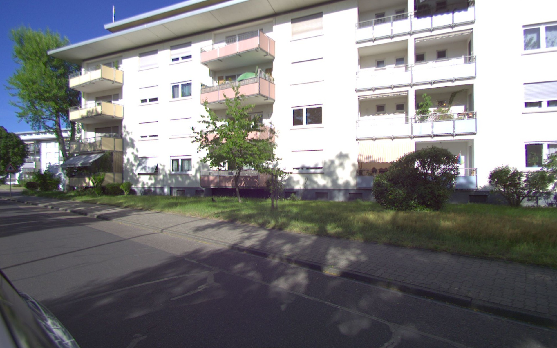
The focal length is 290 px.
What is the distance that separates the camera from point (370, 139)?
53.8 feet

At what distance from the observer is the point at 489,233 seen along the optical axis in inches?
234

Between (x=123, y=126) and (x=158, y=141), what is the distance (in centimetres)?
404

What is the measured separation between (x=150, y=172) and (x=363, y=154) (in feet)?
52.3

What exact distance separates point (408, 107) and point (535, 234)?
501 inches

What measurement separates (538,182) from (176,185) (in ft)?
67.4

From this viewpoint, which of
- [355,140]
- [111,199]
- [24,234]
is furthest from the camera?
[111,199]

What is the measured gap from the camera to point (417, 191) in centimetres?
1091

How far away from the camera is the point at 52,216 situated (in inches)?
489

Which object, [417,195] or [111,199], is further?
[111,199]

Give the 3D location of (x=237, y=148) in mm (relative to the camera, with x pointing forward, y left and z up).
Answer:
(13848, 1762, 1129)

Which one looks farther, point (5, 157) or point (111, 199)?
point (5, 157)

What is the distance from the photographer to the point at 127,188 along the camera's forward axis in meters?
21.3

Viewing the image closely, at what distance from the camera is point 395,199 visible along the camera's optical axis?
1102cm

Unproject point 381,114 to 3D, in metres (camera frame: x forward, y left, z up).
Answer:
(17.83, -6.61, 3.54)

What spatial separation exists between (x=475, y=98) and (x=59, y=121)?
32328 mm

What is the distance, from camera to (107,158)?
22916 millimetres

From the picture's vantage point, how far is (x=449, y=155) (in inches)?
421

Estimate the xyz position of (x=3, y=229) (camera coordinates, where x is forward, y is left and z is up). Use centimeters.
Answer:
(884, 827, -167)

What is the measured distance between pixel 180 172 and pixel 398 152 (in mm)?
15188

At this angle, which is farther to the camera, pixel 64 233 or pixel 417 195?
pixel 417 195

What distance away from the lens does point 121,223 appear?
10.4m

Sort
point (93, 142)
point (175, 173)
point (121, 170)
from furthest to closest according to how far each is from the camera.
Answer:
point (93, 142) > point (121, 170) > point (175, 173)
